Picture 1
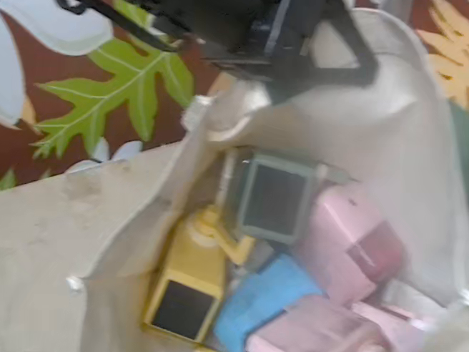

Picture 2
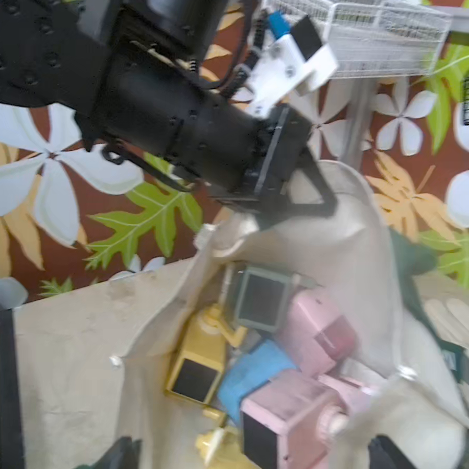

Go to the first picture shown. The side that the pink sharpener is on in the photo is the right.
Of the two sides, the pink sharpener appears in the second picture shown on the right.
